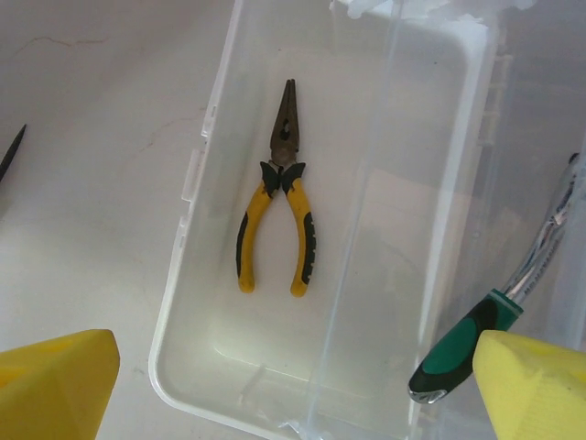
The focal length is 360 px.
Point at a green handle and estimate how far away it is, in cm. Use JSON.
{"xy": [446, 367], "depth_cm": 16.3}
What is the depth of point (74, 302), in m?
0.299
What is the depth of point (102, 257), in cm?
29.8
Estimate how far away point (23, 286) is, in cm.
30.9
